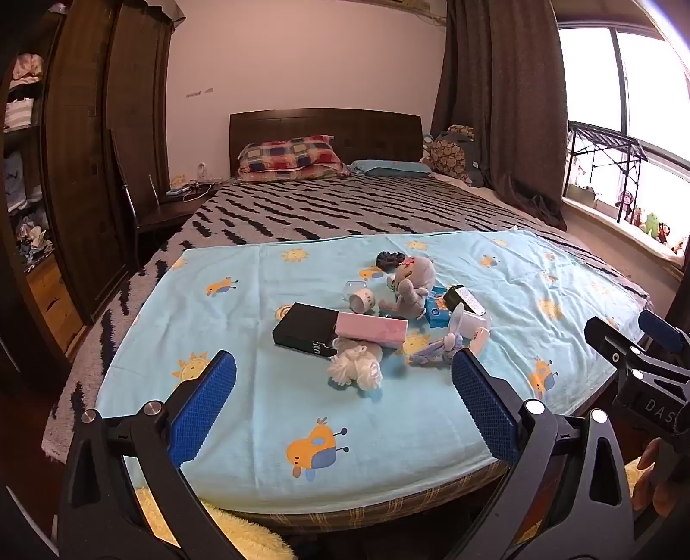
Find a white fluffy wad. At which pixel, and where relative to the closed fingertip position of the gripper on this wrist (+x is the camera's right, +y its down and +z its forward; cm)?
(359, 368), offset (1.4, 5.9, 13.1)

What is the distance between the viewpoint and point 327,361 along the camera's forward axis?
12.01 inches

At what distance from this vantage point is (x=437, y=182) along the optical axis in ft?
5.12

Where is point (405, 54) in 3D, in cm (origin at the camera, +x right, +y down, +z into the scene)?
(48.1, -177.2, 151.9)

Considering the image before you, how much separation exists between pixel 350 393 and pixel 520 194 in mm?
1469

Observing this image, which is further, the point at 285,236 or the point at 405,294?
the point at 285,236

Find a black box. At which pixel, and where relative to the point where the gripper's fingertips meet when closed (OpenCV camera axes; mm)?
[298, 328], offset (-58, 29, 193)

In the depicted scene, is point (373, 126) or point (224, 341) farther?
point (373, 126)

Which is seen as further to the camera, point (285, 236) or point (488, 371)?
point (285, 236)

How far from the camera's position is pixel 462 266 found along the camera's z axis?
1.707 ft

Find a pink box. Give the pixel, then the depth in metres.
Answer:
(370, 328), 0.270 metres

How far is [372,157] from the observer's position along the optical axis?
1832 mm

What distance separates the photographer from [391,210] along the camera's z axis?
0.89m

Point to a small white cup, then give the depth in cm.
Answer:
(360, 299), 38.1 cm

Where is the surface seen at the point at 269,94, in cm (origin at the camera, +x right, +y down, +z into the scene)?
(-54.3, -130.8, 152.1)

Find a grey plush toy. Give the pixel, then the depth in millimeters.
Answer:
(409, 283), 340 millimeters

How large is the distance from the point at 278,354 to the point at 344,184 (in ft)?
3.90

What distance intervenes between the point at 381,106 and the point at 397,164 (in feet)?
1.87

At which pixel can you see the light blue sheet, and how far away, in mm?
(268, 413), 236 mm

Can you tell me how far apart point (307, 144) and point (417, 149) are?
2.965 feet

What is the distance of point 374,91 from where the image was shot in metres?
1.66

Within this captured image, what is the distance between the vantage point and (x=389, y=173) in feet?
5.25

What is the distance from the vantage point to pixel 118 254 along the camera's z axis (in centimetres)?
106.1
